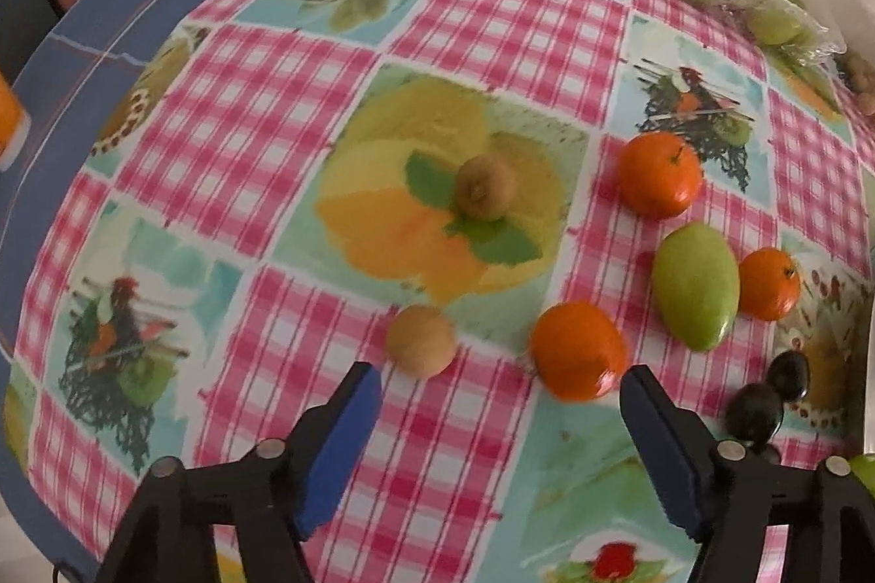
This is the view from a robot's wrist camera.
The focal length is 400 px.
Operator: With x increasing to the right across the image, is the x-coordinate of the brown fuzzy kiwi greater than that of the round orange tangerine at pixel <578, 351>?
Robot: No
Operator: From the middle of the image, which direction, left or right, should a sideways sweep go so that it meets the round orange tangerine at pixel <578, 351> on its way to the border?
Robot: Right
